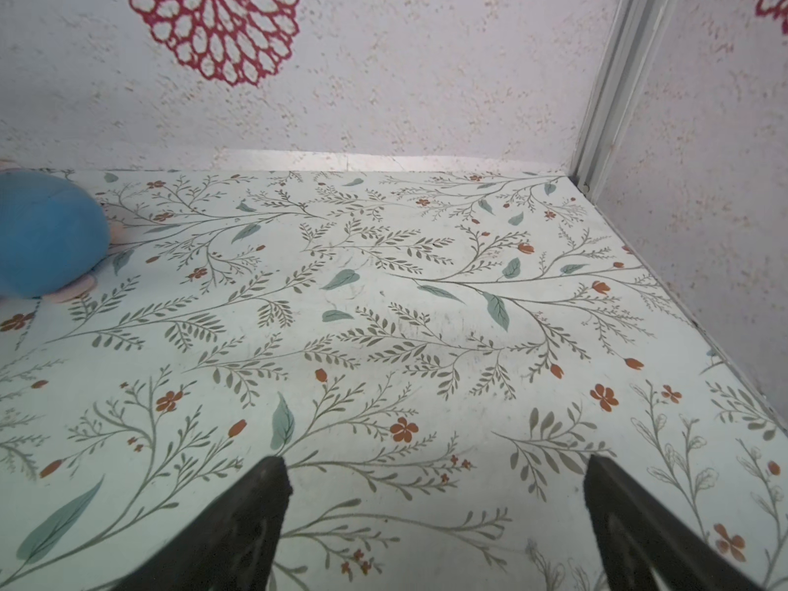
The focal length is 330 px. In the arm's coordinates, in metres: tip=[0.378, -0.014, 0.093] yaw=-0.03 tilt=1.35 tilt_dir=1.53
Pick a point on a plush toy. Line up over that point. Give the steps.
Plush toy: at (52, 214)
Spot straight below the gripper: (433, 563)
Error right in the image ~ -0.266 m
Error up in the image ~ 0.160 m
Image right, in the arm's axes = (cos(yaw), sin(yaw)) = (cos(-0.03), sin(-0.03)) = (1.000, -0.030)
Image up, in the arm's axes = (-sin(yaw), cos(yaw)) = (0.030, 1.000)
Move = error right * image right + error up * image up = -0.266 * (1.000, -0.030) + 0.160 * (0.030, 1.000) = (-0.261, 0.168) m
Goal = tip + move = (0.378, -0.014) + (-0.261, 0.168) = (0.117, 0.154) m
Length of the move = sqrt((-0.261)**2 + 0.168**2) = 0.310 m
Lined up already (within 0.02 m)? 0.310 >= 0.02, so no
